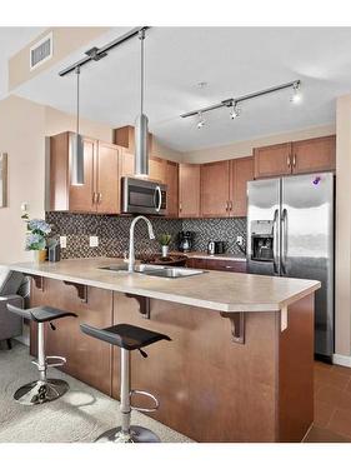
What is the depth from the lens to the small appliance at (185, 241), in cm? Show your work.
Edges: (186, 230), (186, 252)
True size across the line of sight ≈ 35.5 cm
Size in the image = 252 − 230 = 22 px
Focal length ≈ 320 px
Distance from the camera = focal length × true size ÷ size in the image = 320 × 35.5 ÷ 22 = 516.4 cm
